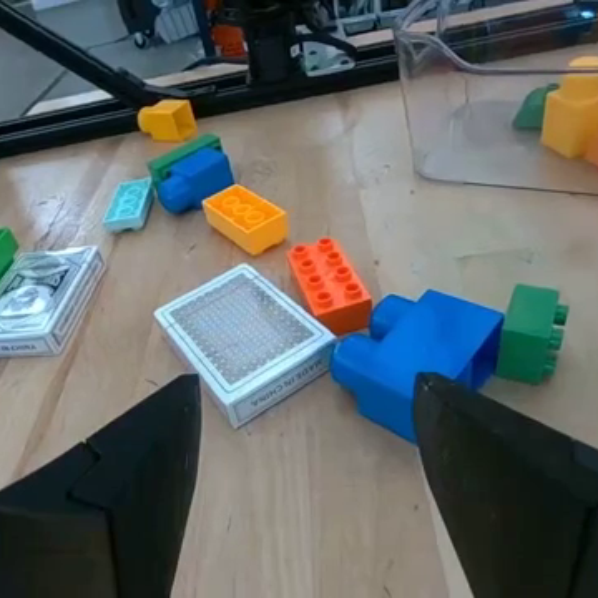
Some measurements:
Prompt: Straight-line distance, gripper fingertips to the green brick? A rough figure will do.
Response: About 16cm.

